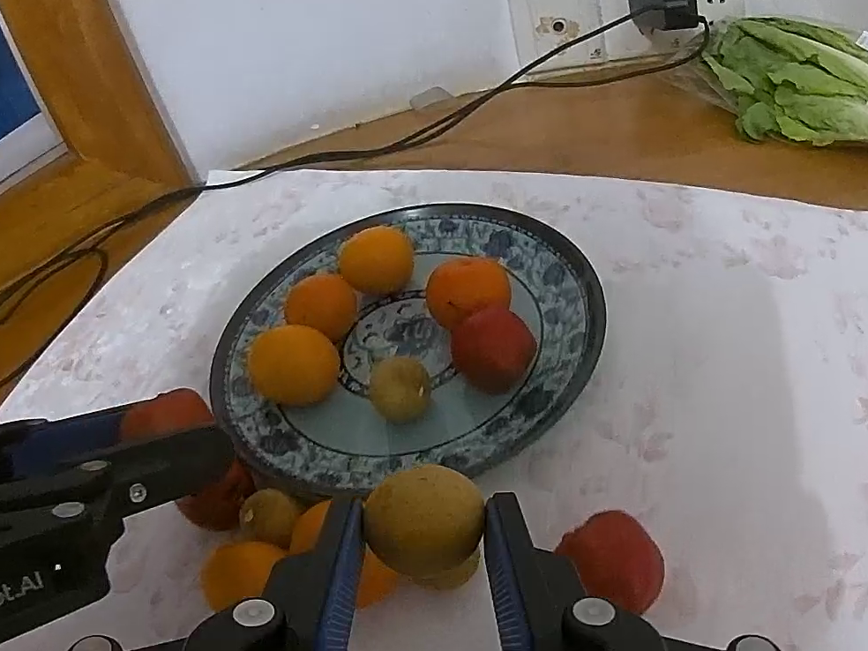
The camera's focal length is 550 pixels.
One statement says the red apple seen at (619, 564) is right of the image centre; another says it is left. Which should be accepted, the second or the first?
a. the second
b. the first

b. the first

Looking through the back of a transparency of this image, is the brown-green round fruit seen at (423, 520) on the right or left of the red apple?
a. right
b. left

a. right

